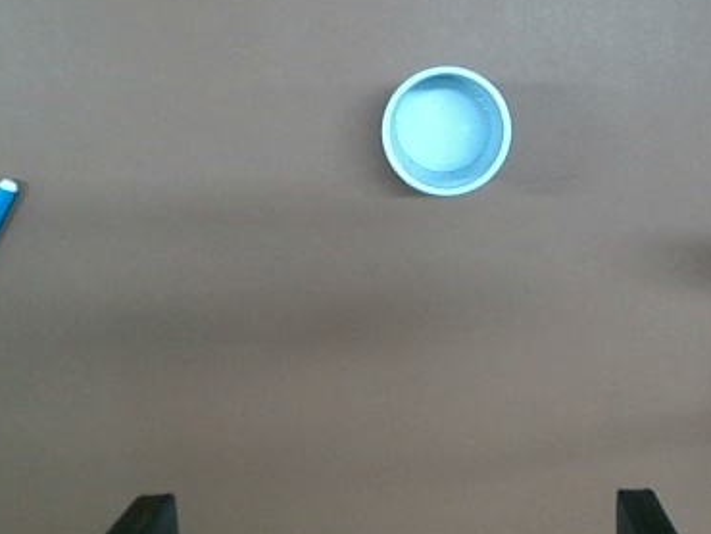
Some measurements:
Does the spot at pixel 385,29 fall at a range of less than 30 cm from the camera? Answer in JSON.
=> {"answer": false}
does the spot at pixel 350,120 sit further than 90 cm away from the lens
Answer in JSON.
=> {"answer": false}
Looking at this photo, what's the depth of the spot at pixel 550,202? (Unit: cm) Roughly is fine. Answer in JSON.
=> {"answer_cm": 61}
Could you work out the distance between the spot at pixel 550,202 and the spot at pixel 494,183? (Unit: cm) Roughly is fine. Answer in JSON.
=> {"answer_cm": 5}
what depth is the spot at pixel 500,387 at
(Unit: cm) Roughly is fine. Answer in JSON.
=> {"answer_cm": 65}
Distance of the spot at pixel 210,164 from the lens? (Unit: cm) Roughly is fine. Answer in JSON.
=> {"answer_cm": 64}
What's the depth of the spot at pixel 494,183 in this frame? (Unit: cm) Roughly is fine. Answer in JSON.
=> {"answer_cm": 61}
